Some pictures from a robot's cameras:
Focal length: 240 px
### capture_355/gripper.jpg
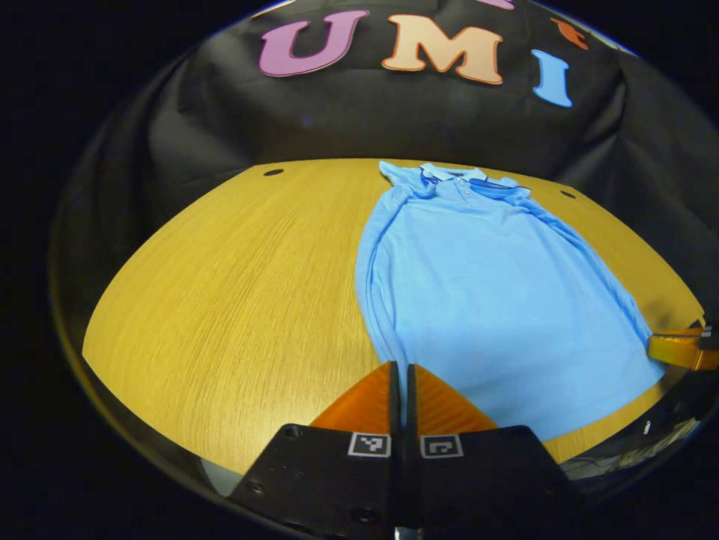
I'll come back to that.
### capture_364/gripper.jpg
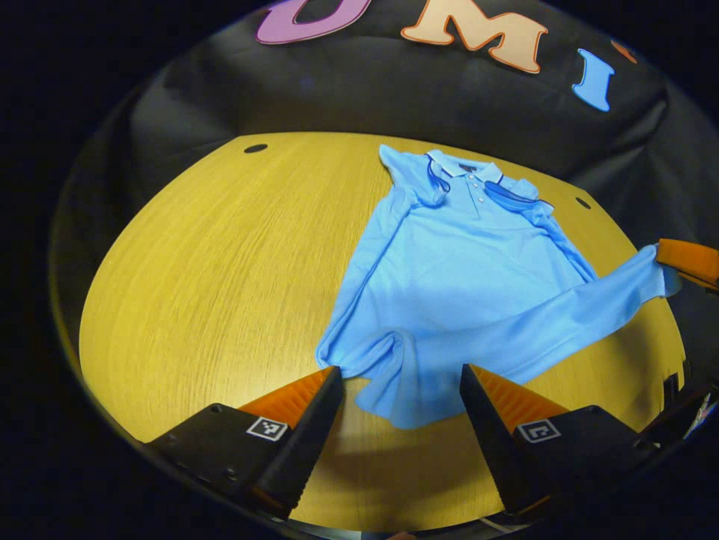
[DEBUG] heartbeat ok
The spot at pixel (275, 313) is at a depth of 18.9 centimeters.
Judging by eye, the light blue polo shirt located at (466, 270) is 22.2 centimeters from the camera.
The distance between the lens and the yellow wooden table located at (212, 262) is 22.2 centimeters.
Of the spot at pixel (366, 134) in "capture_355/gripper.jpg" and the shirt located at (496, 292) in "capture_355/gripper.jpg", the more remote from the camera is the spot at pixel (366, 134) in "capture_355/gripper.jpg".
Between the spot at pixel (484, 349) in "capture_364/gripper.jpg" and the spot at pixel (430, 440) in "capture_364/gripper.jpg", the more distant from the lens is the spot at pixel (484, 349) in "capture_364/gripper.jpg".
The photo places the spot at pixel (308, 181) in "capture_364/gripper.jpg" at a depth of 32.6 centimeters.
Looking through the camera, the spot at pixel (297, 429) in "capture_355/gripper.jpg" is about 7.0 centimeters away.
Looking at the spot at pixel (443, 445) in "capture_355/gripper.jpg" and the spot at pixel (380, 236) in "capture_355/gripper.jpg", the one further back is the spot at pixel (380, 236) in "capture_355/gripper.jpg".
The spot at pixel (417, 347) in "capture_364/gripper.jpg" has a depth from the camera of 16.8 centimeters.
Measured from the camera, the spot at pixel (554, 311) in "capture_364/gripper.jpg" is 17.5 centimeters away.
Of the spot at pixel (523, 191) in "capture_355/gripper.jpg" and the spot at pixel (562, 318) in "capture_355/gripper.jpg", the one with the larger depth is the spot at pixel (523, 191) in "capture_355/gripper.jpg".
